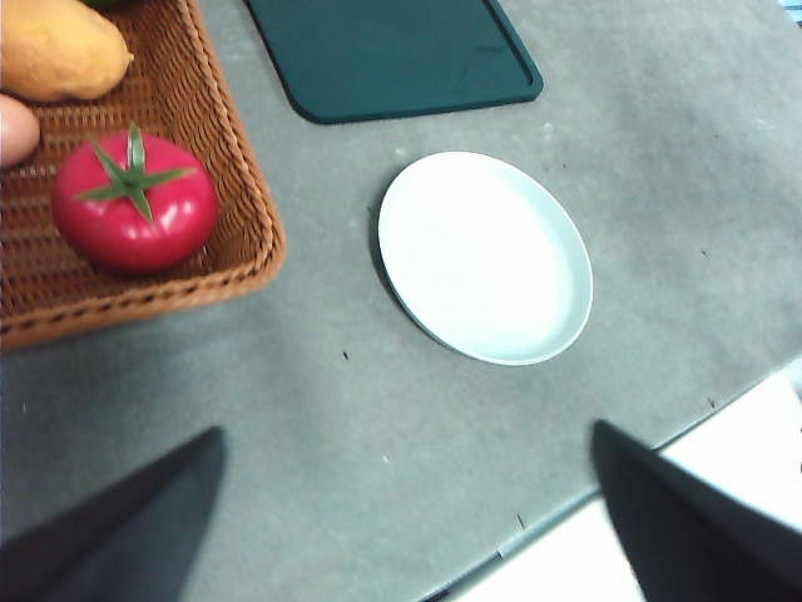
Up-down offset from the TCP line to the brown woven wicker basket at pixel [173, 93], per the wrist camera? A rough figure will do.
Approximately 67 millimetres up.
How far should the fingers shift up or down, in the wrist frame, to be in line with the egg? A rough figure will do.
Approximately 55 millimetres up.
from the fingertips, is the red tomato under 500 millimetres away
yes
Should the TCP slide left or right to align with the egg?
That's left.
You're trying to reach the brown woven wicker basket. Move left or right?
Hmm, left.
